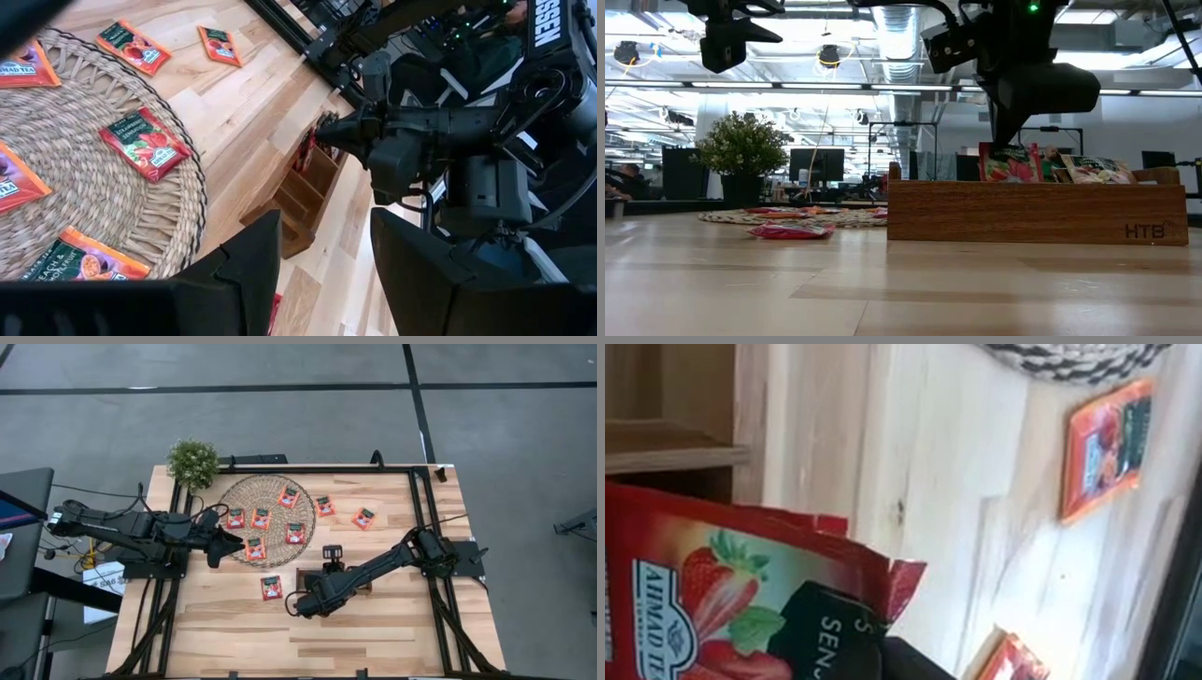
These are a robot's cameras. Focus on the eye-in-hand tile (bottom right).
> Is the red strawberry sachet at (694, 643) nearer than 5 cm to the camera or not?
No.
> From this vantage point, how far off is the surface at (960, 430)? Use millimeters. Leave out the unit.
253
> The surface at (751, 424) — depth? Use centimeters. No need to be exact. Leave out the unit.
13
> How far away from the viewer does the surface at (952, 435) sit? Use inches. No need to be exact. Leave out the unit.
10
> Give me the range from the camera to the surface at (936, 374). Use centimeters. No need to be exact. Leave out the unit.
23
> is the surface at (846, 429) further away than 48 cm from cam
No.
